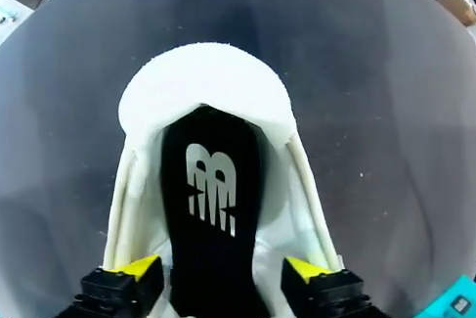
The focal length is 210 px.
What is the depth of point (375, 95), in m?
0.154
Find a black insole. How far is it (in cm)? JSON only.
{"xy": [212, 167], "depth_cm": 11.0}
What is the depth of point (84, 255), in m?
0.184
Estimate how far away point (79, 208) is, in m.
0.176
